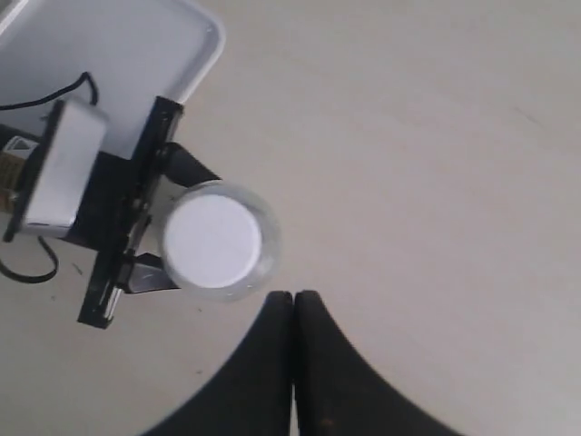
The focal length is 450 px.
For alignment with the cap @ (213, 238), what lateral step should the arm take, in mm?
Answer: Left 33 millimetres
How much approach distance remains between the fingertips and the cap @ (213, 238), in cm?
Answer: 7.2 centimetres
